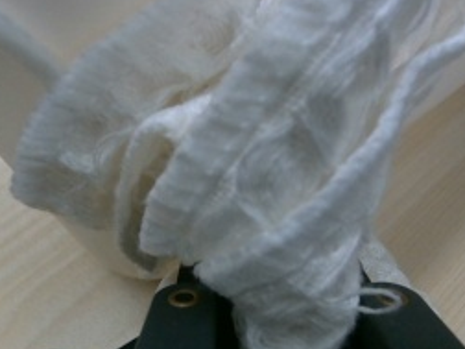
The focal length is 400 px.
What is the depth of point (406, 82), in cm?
6.5
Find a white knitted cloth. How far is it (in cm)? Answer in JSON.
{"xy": [207, 144], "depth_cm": 6.5}
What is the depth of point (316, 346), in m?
0.073
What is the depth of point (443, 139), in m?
0.199
